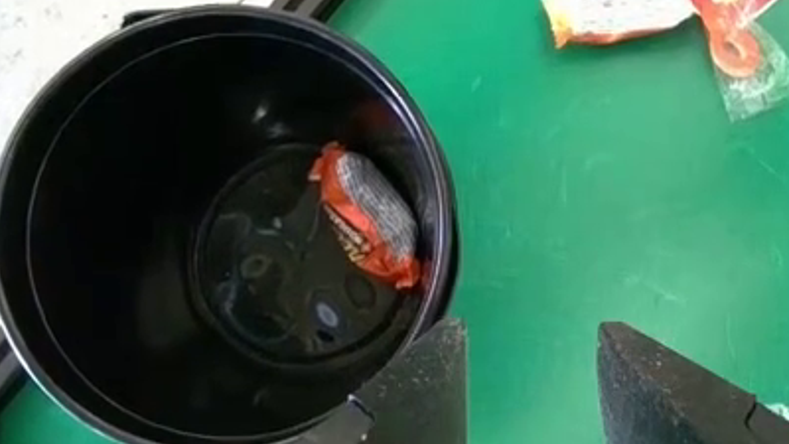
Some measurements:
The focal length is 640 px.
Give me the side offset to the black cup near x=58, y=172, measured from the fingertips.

6.1 inches left

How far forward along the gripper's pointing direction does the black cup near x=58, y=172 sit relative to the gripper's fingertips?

4.6 inches

